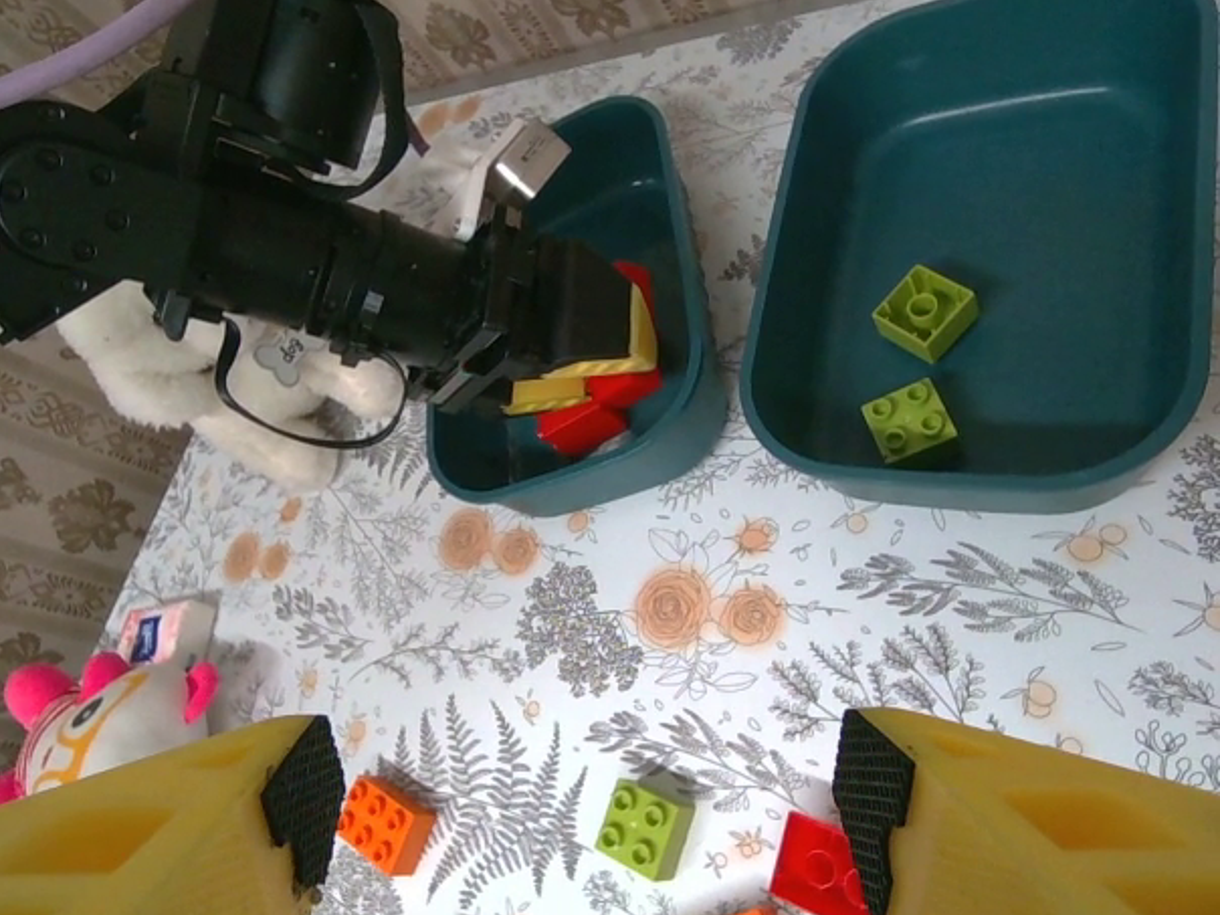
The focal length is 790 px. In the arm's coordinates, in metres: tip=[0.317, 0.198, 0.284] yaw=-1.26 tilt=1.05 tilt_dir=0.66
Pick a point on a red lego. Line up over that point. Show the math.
Red lego: at (817, 867)
Where the gripper would land: (954, 840)
Gap right in the picture ≈ -0.048 m
Gap up in the picture ≈ -0.009 m
Picture right, in the arm's axes = (cos(yaw), sin(yaw)) = (cos(-1.26), sin(-1.26)) = (0.306, -0.952)
Picture up, in the arm's axes = (-sin(yaw), cos(yaw)) = (0.952, 0.306)
Move = gap right · picture right + gap up · picture up = -0.048 · (0.306, -0.952) + (-0.009) · (0.952, 0.306) = (-0.023, 0.043) m
Target = tip + move = (0.317, 0.198) + (-0.023, 0.043) = (0.294, 0.241) m
Distance to move = √((-0.023)² + 0.043²) = 0.049 m
Lined up already (within 0.02 m)? 0.049 ≥ 0.02, so no
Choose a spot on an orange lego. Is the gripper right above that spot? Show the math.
Orange lego: at (384, 823)
Where the gripper would land: (954, 840)
Gap right in the picture ≈ -0.271 m
Gap up in the picture ≈ 0.018 m
Picture right, in the arm's axes = (cos(yaw), sin(yaw)) = (cos(-1.26), sin(-1.26)) = (0.306, -0.952)
Picture up, in the arm's axes = (-sin(yaw), cos(yaw)) = (0.952, 0.306)
Move = gap right · picture right + gap up · picture up = -0.271 · (0.306, -0.952) + 0.018 · (0.952, 0.306) = (-0.066, 0.264) m
Target = tip + move = (0.317, 0.198) + (-0.066, 0.264) = (0.251, 0.462) m
Distance to move = √((-0.066)² + 0.264²) = 0.272 m
Lined up (within 0.02 m)? 0.272 ≥ 0.02, so no
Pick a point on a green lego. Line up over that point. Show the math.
Green lego: at (647, 823)
Where the gripper would land: (954, 840)
Gap right in the picture ≈ -0.117 m
Gap up in the picture ≈ 0.010 m
Picture right, in the arm's axes = (cos(yaw), sin(yaw)) = (cos(-1.26), sin(-1.26)) = (0.306, -0.952)
Picture up, in the arm's axes = (-sin(yaw), cos(yaw)) = (0.952, 0.306)
Move = gap right · picture right + gap up · picture up = -0.117 · (0.306, -0.952) + 0.010 · (0.952, 0.306) = (-0.026, 0.114) m
Target = tip + move = (0.317, 0.198) + (-0.026, 0.114) = (0.291, 0.312) m
Distance to move = √((-0.026)² + 0.114²) = 0.117 m
Lined up already (within 0.02 m)? 0.117 ≥ 0.02, so no
